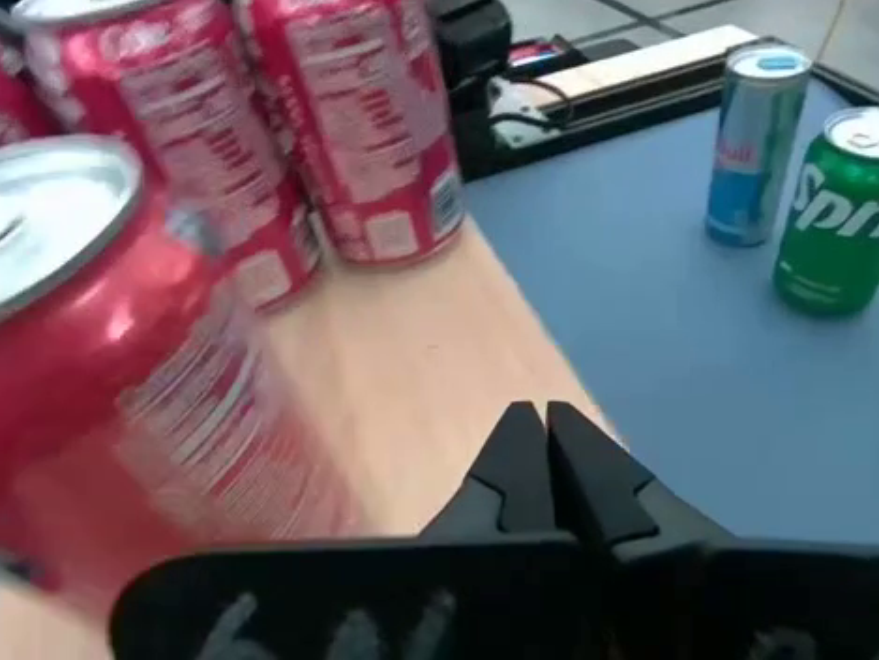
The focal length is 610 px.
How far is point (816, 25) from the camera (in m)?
2.862
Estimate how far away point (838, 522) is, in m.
0.306
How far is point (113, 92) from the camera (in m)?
0.180
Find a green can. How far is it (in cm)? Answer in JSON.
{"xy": [868, 156], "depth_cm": 32.6}
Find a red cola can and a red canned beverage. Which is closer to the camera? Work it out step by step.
Red cola can: at (98, 441), depth ≈ 8.7 cm
Red canned beverage: at (340, 38), depth ≈ 19.2 cm
Comparison: 8.7 < 19.2
Answer: red cola can
